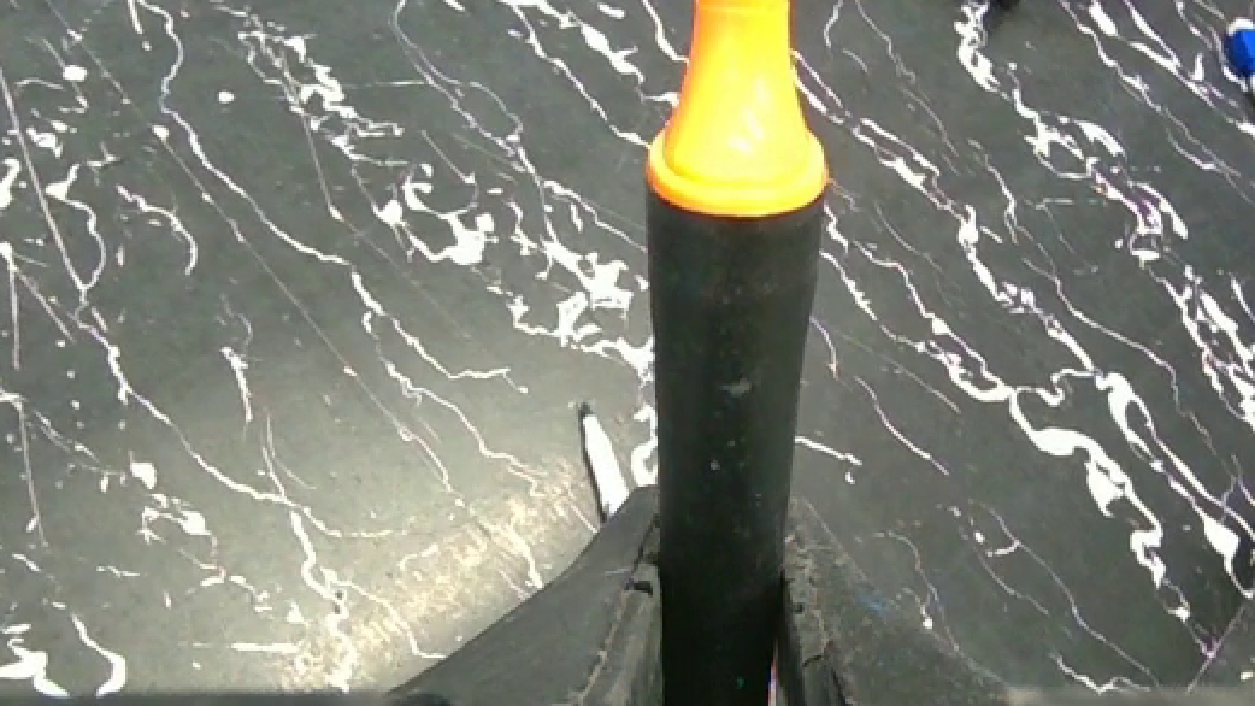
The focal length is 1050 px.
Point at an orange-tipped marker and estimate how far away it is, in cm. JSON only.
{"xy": [738, 162], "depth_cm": 8.6}
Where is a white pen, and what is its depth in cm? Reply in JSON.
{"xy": [1241, 39], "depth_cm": 60.1}
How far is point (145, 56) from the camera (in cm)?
37.6
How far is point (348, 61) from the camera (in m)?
0.404
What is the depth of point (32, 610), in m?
0.294
